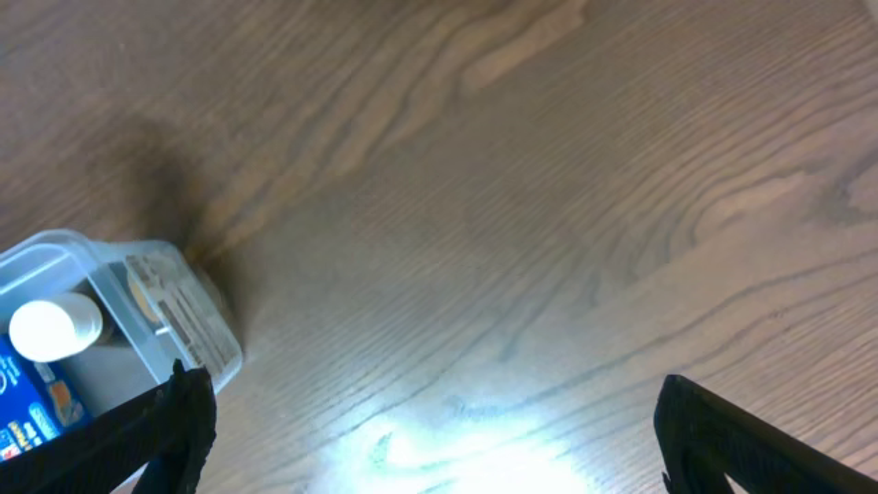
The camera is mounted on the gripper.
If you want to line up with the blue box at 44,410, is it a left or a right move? Left.
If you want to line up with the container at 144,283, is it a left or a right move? Left.
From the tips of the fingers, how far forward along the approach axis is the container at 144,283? 14.9 cm.
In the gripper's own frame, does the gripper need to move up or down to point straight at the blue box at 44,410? Down.
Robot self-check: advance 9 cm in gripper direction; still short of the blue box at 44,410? Yep.
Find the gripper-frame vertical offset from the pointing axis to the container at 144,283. 5.4 cm down.
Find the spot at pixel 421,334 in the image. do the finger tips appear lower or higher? Lower.
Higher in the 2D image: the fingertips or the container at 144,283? The container at 144,283.
